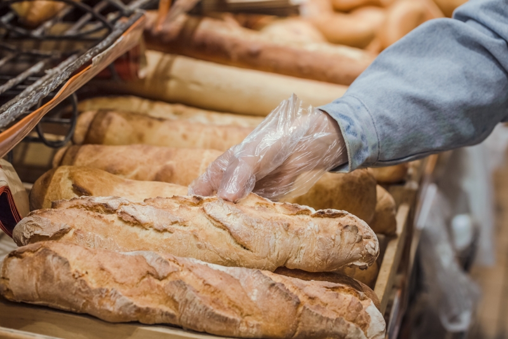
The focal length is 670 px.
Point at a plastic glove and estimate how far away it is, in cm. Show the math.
Location: (276, 156)
Edge pixels: (188, 193), (338, 128)
Span in pixels = √((338 − 188)² + (193 − 128)²) = 163 px
True span ≈ 19.6 cm
Depth = focal length × true span / span in pixels = 670 × 19.6 / 163 = 80.6 cm
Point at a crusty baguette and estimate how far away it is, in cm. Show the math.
Location: (211, 229)
Edge pixels: (23, 219), (378, 245)
Span in pixels = √((378 − 23)² + (245 − 219)²) = 356 px
True span ≈ 36.5 cm
Depth = focal length × true span / span in pixels = 670 × 36.5 / 356 = 68.7 cm
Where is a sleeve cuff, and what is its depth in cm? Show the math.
Location: (355, 132)
Edge pixels: (344, 96), (366, 166)
Span in pixels = √((366 − 344)² + (166 − 96)²) = 73 px
True span ≈ 9.1 cm
Depth = focal length × true span / span in pixels = 670 × 9.1 / 73 = 83.5 cm
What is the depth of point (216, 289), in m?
0.649
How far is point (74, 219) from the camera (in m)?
0.693
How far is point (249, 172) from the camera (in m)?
0.753
